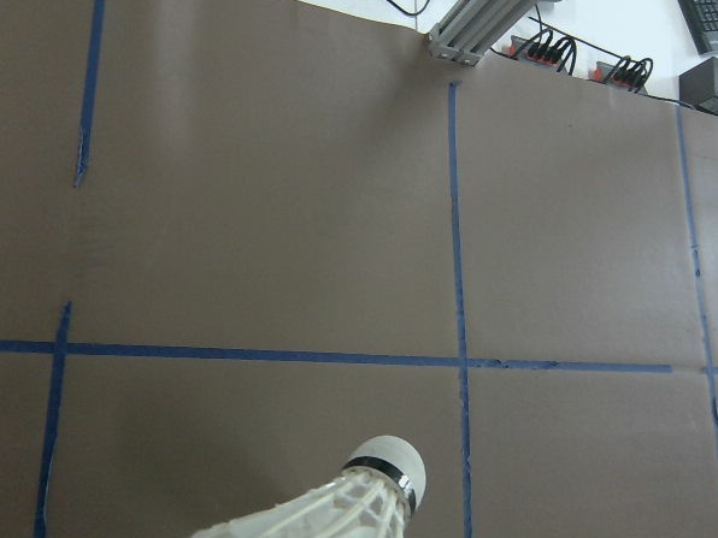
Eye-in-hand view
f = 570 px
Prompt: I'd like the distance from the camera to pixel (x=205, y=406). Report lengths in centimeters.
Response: 51.1

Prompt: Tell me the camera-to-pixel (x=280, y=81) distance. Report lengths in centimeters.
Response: 61.0

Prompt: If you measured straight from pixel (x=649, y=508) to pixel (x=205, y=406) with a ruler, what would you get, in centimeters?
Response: 53.5

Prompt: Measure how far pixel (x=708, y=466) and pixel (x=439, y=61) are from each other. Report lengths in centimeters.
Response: 61.3

